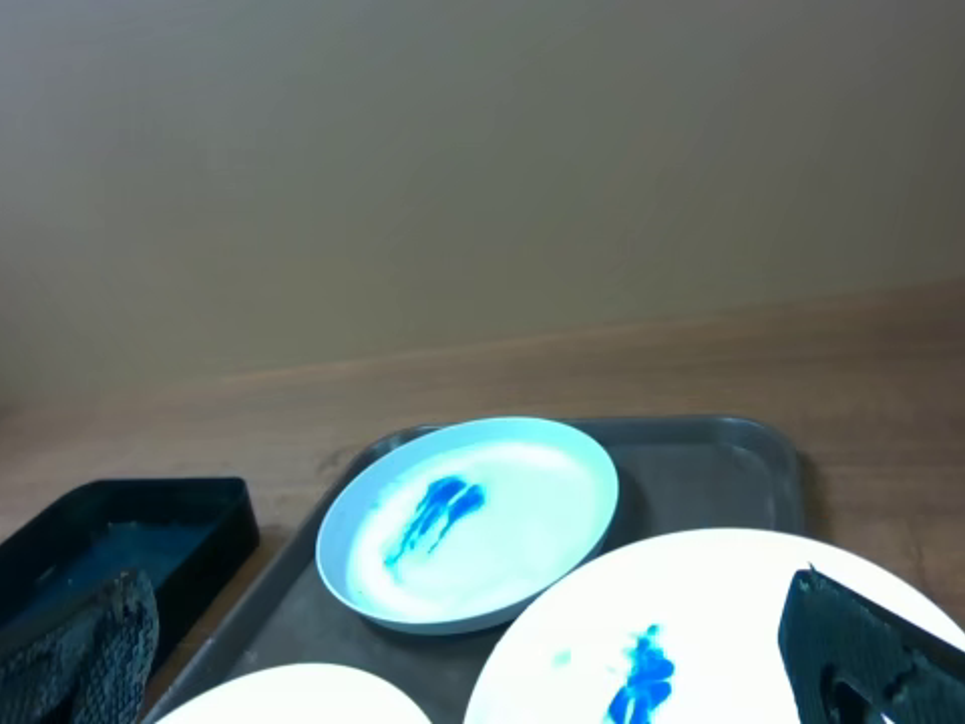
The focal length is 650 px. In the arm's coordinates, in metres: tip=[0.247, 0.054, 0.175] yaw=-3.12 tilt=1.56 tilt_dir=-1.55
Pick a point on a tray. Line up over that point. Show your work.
Tray: pixel (708, 469)
Spot straight below the gripper: below the picture
Offset right in the picture ≈ 0.099 m
Offset up in the picture ≈ 0.258 m
Picture right, in the arm's axes = (cos(yaw), sin(yaw)) = (cos(-3.12), sin(-3.12)) = (-1.000, -0.022)
Picture up, in the arm's axes = (-sin(yaw), cos(yaw)) = (0.022, -1.000)
Move = offset right * picture right + offset up * picture up = 0.099 * (-1.000, -0.022) + 0.258 * (0.022, -1.000) = (-0.093, -0.260) m
Target = tip + move = (0.247, 0.054) + (-0.093, -0.260) = (0.154, -0.206) m
Distance to move = sqrt((-0.093)^2 + (-0.260)^2) = 0.276 m
Lined up before the move (within 0.02 m)? 0.276 >= 0.02, so no
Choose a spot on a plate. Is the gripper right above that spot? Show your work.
Plate: pixel (471, 515)
Spot straight below the gripper: below the picture
Offset right in the picture ≈ -0.048 m
Offset up in the picture ≈ 0.259 m
Picture right, in the arm's axes = (cos(yaw), sin(yaw)) = (cos(-3.12), sin(-3.12)) = (-1.000, -0.022)
Picture up, in the arm's axes = (-sin(yaw), cos(yaw)) = (0.022, -1.000)
Move = offset right * picture right + offset up * picture up = -0.048 * (-1.000, -0.022) + 0.259 * (0.022, -1.000) = (0.054, -0.258) m
Target = tip + move = (0.247, 0.054) + (0.054, -0.258) = (0.301, -0.204) m
Distance to move = sqrt(0.054^2 + (-0.258)^2) = 0.264 m
Lined up (within 0.02 m)? 0.264 >= 0.02, so no
